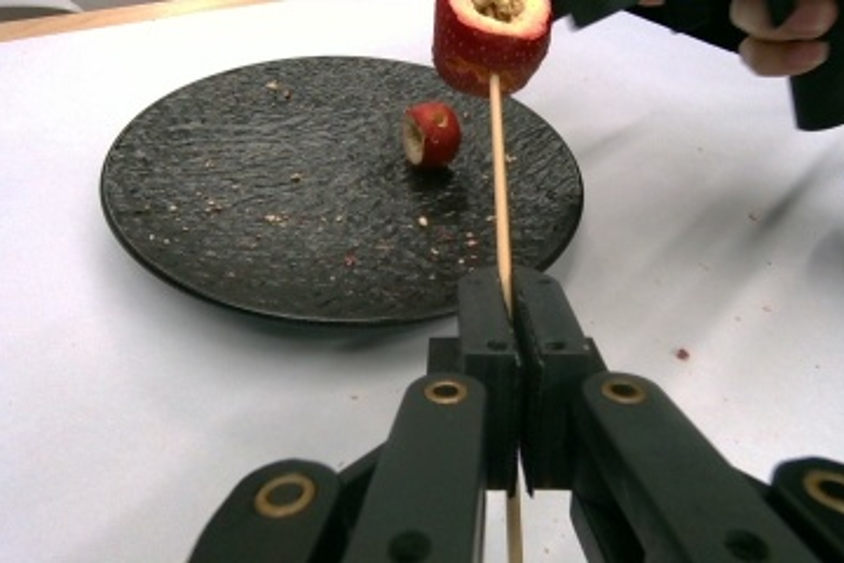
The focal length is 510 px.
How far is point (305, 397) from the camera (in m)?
0.170
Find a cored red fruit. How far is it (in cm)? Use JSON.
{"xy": [432, 134], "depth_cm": 23.5}
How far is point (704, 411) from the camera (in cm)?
18.4
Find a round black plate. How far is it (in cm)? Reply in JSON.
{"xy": [270, 207], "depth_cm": 21.8}
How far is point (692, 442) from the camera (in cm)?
6.0
